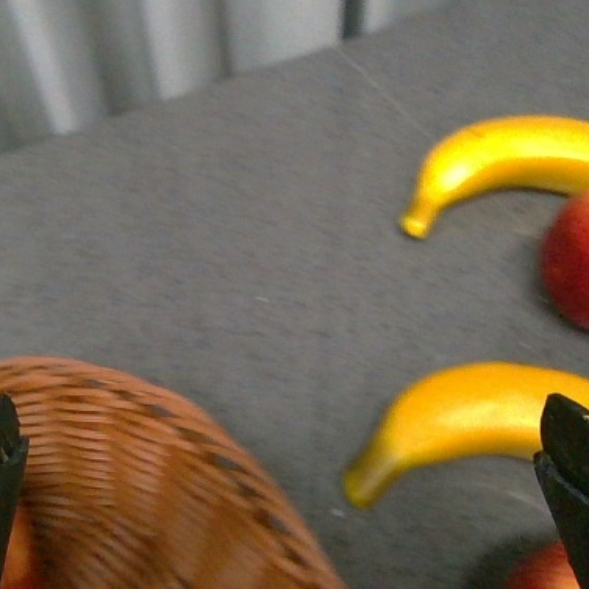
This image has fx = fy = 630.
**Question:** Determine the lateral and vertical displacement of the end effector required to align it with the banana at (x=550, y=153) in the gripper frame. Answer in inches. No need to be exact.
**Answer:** right 7 inches and down 2 inches

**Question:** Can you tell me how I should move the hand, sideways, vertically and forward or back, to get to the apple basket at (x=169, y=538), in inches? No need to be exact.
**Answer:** left 1 inch, down 5 inches and forward 3 inches

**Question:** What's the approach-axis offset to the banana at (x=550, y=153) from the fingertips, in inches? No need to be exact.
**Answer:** around 10 inches

